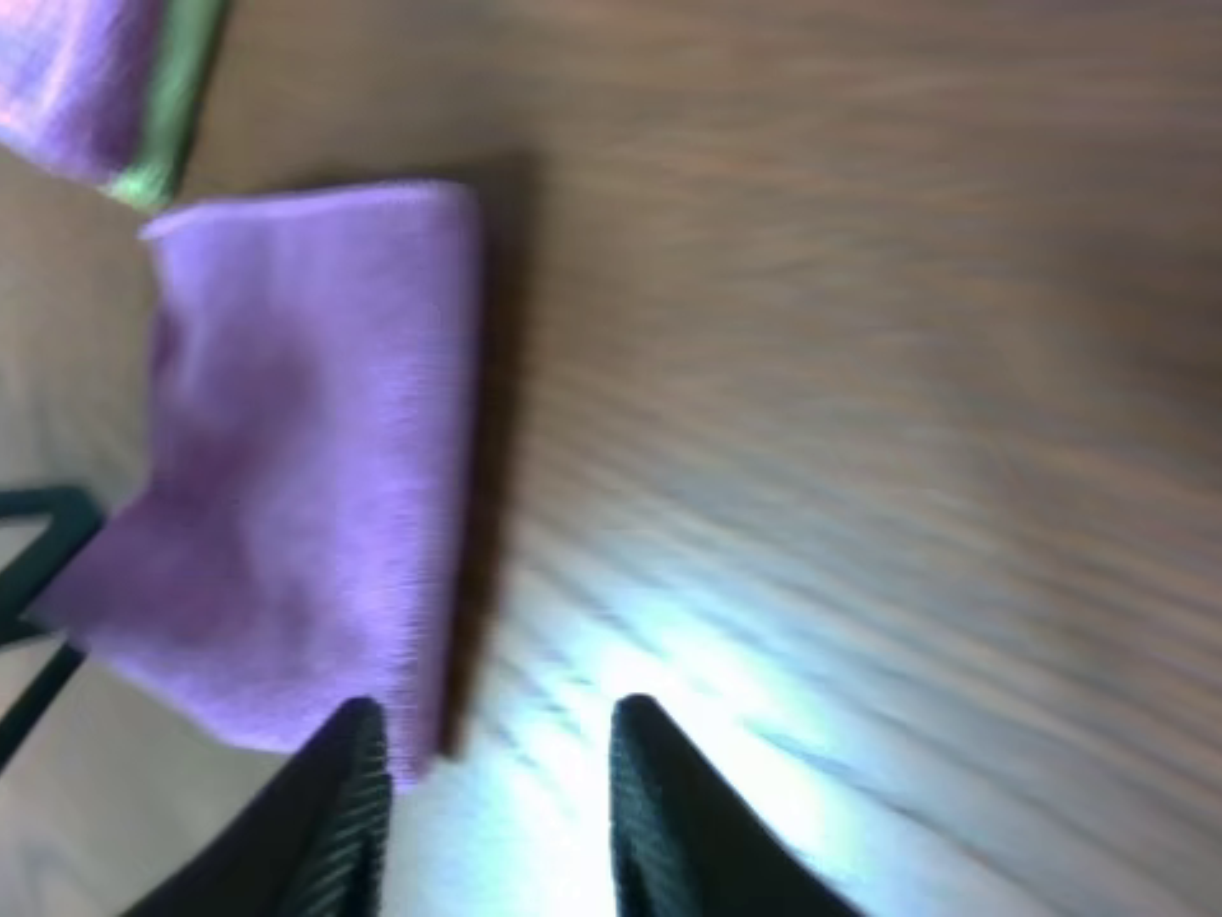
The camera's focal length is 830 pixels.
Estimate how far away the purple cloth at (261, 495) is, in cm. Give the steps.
Real span: about 15.2 cm
Edges: (230, 742), (301, 194)
Span in the image = sqrt((301 - 230)^2 + (742 - 194)^2) = 553 px
Depth = focal length * real span / span in the image = 830 * 15.2 / 553 = 22.8 cm
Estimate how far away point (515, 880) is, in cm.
21.6
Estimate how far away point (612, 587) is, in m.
0.199
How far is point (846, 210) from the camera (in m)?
0.164
